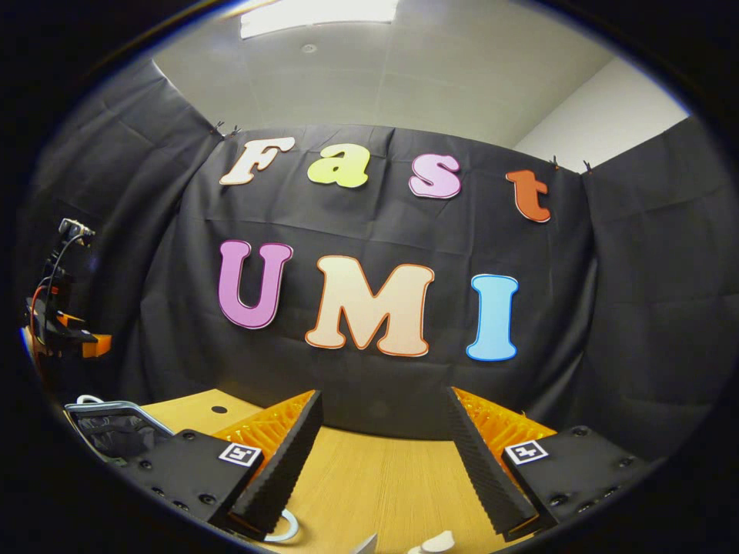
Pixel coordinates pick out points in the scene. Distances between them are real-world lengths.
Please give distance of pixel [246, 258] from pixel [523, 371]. About 1.020 m.
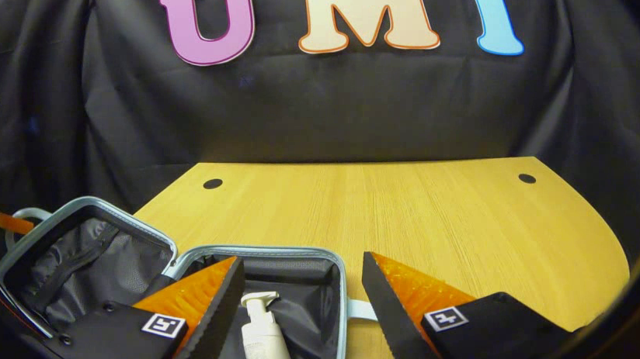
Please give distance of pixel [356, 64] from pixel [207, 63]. About 0.384 m.
